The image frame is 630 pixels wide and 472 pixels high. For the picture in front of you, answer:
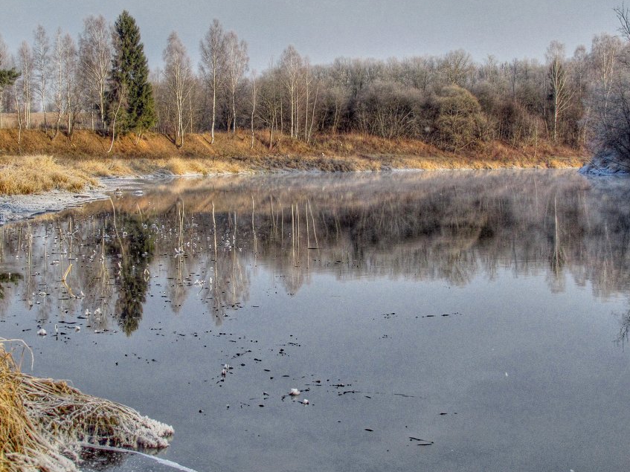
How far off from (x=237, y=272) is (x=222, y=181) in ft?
91.6

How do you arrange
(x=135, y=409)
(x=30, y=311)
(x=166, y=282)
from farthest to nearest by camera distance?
1. (x=166, y=282)
2. (x=30, y=311)
3. (x=135, y=409)

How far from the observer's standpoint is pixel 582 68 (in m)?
78.8

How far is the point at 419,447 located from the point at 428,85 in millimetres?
79458

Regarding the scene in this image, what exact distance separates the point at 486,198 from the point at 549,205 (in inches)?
142

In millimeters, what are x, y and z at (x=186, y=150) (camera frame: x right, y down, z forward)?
(-11729, -7807, 54399)

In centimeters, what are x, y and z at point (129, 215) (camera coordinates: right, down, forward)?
(-533, -60, 1705)

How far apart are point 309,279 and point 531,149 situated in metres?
67.2

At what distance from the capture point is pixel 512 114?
247 ft

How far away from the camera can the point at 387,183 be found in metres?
35.6

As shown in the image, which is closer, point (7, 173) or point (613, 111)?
point (7, 173)

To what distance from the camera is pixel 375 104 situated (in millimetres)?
72178

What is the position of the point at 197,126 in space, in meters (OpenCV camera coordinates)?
(-13.85, -12.91, 70.37)

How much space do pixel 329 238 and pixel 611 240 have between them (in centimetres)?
569

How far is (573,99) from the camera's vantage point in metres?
75.5

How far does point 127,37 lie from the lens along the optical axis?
174ft

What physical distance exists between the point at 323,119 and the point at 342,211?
5462cm

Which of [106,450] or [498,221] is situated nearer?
[106,450]

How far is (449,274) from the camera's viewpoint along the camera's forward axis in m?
9.43

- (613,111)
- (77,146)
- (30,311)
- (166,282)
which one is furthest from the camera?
(77,146)

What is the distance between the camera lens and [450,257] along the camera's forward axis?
1081cm

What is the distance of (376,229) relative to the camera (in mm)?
14725

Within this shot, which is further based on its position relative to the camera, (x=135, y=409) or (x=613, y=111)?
(x=613, y=111)
